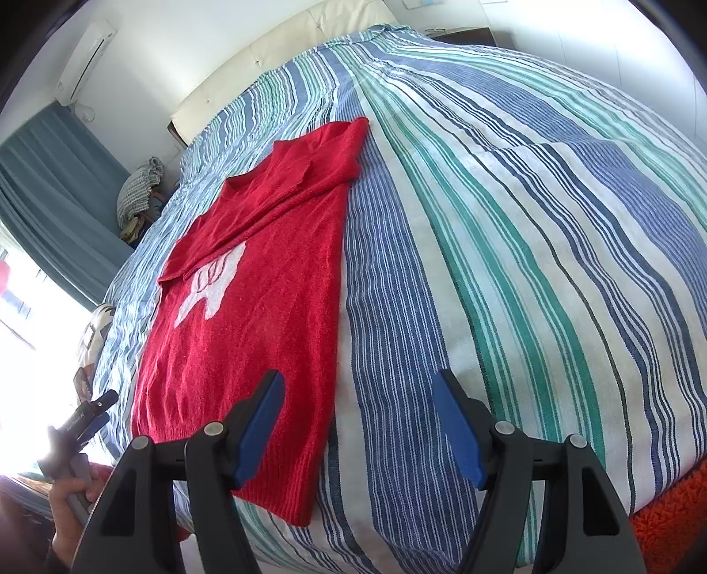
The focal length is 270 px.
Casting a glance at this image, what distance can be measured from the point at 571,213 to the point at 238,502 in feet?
0.936

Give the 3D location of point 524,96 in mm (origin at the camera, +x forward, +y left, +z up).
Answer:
(186, -178, 221)

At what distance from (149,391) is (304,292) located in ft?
0.775

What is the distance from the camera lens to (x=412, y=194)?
0.647ft

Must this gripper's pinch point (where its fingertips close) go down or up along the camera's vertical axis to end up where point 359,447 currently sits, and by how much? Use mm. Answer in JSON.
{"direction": "down", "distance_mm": 36}

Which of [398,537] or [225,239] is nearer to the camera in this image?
[398,537]

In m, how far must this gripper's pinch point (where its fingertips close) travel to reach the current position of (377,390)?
0.013

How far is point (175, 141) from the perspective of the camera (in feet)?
5.000

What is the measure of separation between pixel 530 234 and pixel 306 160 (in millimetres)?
268

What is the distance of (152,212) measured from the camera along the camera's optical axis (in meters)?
1.740

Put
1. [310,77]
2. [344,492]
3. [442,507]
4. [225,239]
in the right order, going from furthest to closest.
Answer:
[310,77]
[225,239]
[344,492]
[442,507]

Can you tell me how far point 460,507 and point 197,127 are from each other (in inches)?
82.53

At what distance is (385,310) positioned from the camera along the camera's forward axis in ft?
0.513

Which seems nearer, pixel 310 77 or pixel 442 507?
pixel 442 507

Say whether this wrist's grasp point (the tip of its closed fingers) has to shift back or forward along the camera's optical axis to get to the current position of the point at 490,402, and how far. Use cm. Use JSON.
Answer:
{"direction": "back", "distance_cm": 2.4}

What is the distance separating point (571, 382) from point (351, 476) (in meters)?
0.113

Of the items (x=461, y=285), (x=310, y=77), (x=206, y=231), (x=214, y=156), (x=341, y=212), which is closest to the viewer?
(x=461, y=285)

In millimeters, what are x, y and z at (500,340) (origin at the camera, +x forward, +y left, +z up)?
(116, -67, -17)

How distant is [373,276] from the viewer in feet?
0.560

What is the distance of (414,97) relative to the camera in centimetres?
30.5

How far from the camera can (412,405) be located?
0.123m

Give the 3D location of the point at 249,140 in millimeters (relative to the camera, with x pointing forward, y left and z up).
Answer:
(830, 398, 605)

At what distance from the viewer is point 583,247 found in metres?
0.109

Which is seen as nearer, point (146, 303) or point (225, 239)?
point (225, 239)

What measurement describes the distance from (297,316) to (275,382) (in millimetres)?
72

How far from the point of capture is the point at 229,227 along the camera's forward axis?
31.4 centimetres

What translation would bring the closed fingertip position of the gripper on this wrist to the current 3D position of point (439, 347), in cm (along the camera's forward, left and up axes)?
(0.1, -3.9, 1.5)
